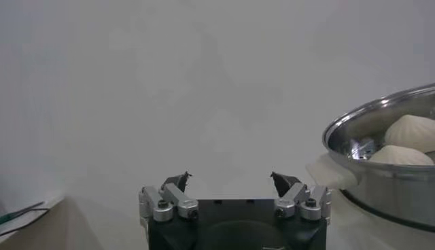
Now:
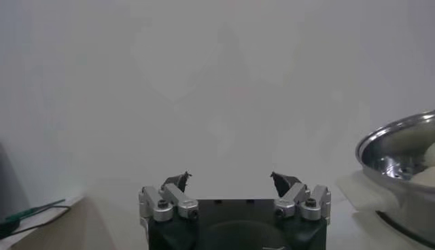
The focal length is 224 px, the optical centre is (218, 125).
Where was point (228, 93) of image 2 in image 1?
[205, 86]
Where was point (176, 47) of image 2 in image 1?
[150, 43]
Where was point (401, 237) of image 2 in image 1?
[360, 211]
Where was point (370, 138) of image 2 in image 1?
[336, 124]
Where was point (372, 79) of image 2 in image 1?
[340, 69]
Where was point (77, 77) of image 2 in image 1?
[49, 76]
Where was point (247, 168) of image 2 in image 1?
[227, 159]
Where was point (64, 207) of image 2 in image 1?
[44, 209]
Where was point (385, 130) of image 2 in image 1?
[349, 116]
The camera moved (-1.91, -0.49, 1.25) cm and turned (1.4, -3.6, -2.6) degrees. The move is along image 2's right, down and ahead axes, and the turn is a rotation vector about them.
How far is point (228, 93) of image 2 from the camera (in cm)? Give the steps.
Match in image 1: (205, 86)
Lens distortion: small
Without the rotation = (205, 86) rotated by (-1.4, 3.6, 2.6) degrees = (221, 91)
Disparity in x = 221 - 228 = -7 px, too small to triangulate
Estimated depth ≈ 57.4 cm
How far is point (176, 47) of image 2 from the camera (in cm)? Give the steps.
Match in image 1: (150, 43)
Lens distortion: small
Without the rotation = (150, 43) rotated by (-1.4, 3.6, 2.6) degrees = (169, 48)
Disparity in x = 169 - 176 = -7 px, too small to triangulate
Estimated depth ≈ 56.3 cm
